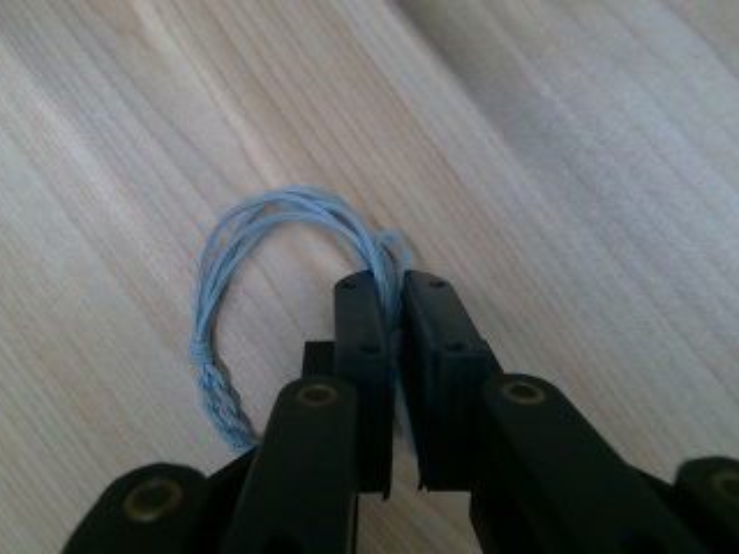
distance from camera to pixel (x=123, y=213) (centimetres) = 11.4
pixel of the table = (x=606, y=174)
